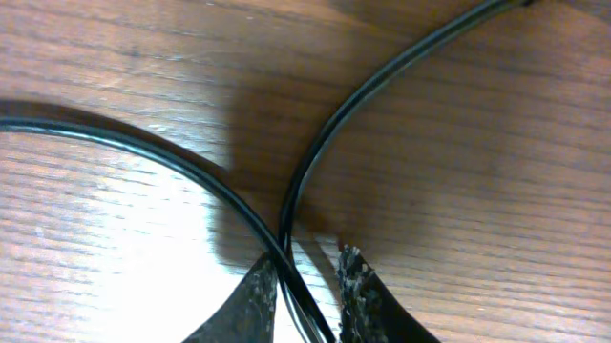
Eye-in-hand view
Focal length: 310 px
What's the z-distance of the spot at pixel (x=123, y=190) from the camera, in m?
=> 0.089 m
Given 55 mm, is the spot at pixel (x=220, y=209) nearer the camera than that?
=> No
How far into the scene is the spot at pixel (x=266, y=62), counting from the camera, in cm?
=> 8.2 cm
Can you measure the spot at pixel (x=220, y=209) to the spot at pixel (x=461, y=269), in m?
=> 0.079 m
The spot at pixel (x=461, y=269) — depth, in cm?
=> 10.0 cm
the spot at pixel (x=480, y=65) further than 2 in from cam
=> Yes
